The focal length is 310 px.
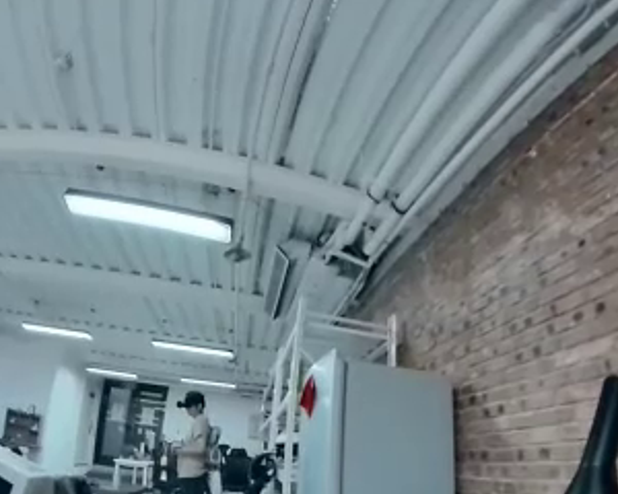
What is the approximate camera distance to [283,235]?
2.780m

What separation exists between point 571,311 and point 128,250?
3530 mm

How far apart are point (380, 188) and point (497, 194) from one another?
0.609m

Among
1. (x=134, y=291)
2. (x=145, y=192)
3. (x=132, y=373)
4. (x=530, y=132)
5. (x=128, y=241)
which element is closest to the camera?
(x=530, y=132)

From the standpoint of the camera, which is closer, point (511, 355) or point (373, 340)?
point (511, 355)

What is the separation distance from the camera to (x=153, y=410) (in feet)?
15.943

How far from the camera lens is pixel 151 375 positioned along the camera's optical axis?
4.921 meters

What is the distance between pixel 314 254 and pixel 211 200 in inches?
34.65

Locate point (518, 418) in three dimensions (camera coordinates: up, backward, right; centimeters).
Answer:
(-54.9, -77.0, 69.0)

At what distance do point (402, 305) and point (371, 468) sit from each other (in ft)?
3.989

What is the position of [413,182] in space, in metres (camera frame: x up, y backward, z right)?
(0.359, -1.630, 0.525)

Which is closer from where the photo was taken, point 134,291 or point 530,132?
point 530,132

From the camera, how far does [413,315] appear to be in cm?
175.3

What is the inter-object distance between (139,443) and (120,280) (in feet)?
10.219

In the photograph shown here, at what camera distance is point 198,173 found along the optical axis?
2.073m

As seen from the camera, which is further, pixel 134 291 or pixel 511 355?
pixel 134 291

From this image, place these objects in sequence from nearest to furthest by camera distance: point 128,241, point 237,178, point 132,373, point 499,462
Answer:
1. point 499,462
2. point 237,178
3. point 128,241
4. point 132,373

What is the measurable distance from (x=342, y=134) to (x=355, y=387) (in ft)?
4.943

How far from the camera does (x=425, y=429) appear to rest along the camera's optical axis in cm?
96.7

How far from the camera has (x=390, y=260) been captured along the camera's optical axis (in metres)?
2.341

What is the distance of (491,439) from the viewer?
2.773ft

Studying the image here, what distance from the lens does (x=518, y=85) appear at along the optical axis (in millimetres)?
1149

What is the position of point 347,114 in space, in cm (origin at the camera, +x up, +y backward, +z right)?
(76.8, -184.8, 19.0)
